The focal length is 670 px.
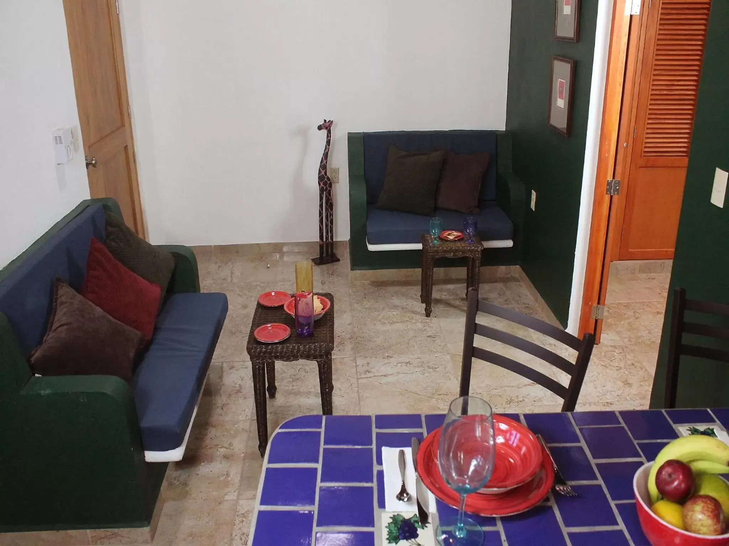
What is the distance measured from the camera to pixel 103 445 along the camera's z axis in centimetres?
214

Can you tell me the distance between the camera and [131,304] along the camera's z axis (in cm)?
272

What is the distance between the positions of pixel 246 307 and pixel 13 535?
2.06m

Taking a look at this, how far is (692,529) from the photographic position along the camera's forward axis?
3.80 ft

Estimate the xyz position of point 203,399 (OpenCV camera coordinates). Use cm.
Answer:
(-76, 60, 318)

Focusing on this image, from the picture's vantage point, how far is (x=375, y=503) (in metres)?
1.35

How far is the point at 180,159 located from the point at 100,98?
1061 mm

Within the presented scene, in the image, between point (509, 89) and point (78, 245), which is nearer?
point (78, 245)

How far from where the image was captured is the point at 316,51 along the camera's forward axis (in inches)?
182

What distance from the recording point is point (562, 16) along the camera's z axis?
357 cm

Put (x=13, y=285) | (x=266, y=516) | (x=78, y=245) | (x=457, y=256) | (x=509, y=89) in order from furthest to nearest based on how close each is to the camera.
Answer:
(x=509, y=89)
(x=457, y=256)
(x=78, y=245)
(x=13, y=285)
(x=266, y=516)

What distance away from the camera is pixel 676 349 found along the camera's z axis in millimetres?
2098

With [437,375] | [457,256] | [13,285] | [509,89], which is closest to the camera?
[13,285]

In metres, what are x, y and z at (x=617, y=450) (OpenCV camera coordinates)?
(0.57, 0.40, 1.52)

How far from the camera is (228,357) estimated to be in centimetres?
355

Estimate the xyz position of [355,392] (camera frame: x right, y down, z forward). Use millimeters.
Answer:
(-44, 574, 3225)

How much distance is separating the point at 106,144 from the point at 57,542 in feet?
7.48

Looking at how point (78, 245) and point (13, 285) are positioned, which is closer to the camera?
point (13, 285)

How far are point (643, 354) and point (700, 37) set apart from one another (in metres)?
1.99

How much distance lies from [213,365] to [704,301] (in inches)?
92.8

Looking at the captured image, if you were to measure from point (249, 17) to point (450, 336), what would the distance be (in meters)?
2.54

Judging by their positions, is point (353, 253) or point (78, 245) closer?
point (78, 245)

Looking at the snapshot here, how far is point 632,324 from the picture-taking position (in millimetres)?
3900
